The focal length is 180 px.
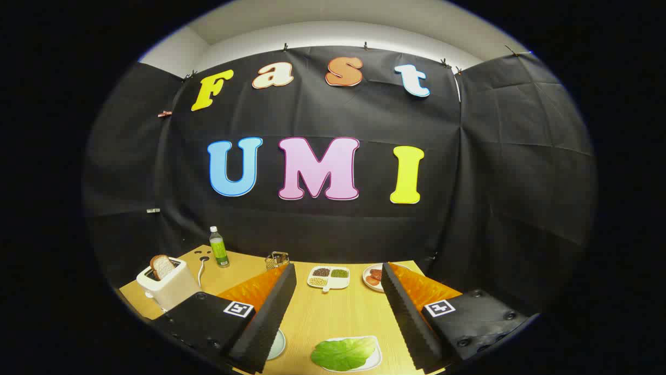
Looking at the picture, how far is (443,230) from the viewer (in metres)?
0.857

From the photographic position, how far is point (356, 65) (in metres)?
0.796

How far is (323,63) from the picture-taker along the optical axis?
2.578 feet

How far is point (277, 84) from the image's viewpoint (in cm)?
79.6

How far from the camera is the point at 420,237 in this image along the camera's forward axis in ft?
2.774

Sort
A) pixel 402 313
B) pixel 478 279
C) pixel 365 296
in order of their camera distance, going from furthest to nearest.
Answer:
pixel 478 279
pixel 365 296
pixel 402 313

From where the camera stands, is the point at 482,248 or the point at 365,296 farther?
the point at 482,248

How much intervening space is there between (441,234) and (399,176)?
0.472 m

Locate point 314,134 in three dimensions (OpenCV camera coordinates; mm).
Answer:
(-88, -284, 801)

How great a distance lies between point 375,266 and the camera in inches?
26.65

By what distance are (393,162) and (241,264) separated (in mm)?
930

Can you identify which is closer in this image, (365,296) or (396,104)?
(365,296)

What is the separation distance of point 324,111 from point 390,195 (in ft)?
1.856

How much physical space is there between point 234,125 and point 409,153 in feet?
3.055

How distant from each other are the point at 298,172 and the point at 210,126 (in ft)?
2.121

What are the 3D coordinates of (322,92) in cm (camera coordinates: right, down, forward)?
(-6.0, -56.1, 79.5)

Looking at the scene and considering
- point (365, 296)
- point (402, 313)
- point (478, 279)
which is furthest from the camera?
point (478, 279)

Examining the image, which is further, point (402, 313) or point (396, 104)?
point (396, 104)

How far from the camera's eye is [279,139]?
800mm

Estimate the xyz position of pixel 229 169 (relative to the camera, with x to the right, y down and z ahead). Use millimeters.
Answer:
(-534, -110, 808)

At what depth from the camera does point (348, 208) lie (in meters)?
0.822

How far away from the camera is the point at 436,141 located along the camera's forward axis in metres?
0.828

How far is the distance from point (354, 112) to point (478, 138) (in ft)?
2.437
